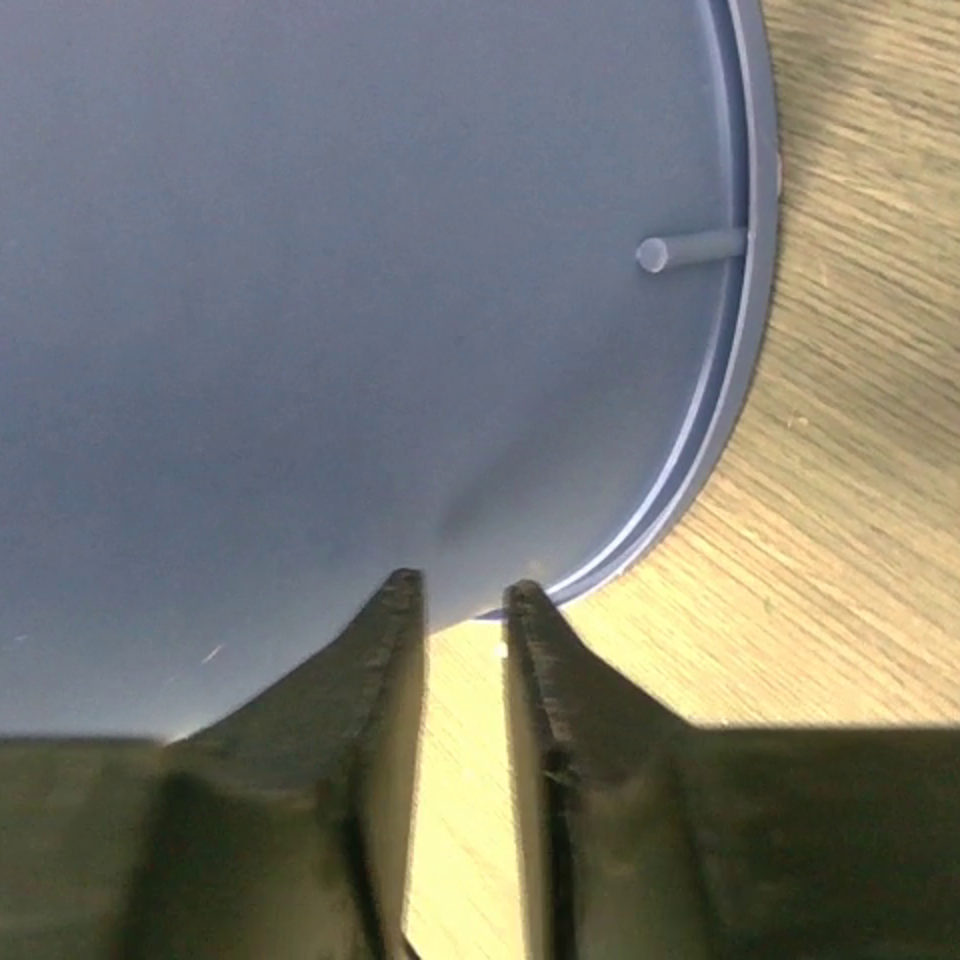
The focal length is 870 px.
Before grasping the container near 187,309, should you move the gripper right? No
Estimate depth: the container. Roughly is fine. 106 mm
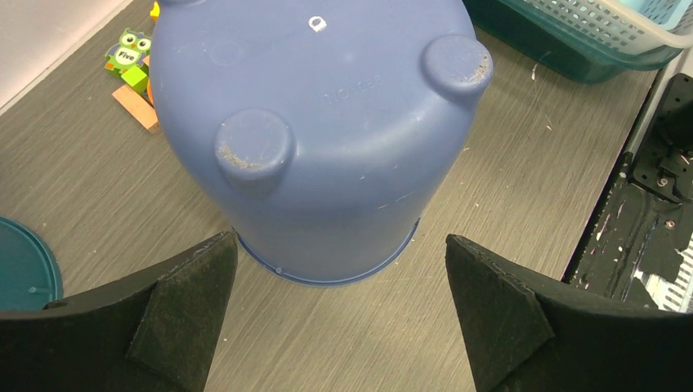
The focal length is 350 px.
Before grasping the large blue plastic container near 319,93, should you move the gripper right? No
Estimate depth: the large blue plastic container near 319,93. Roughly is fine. 172 mm
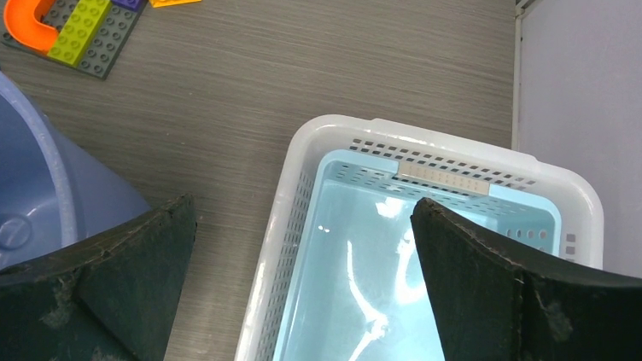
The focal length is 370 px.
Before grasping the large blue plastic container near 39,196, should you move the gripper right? No
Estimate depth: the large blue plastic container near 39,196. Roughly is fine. 402 mm
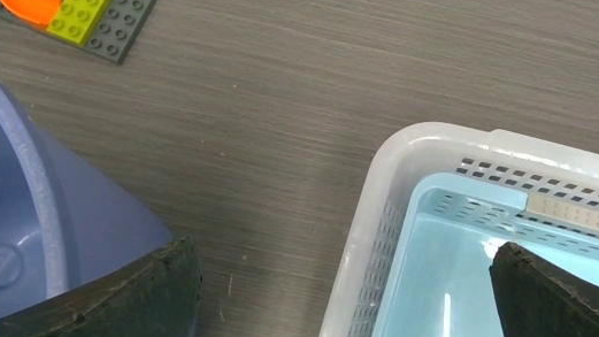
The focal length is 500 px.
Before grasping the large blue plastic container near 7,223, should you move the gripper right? No
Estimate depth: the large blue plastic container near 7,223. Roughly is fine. 398 mm
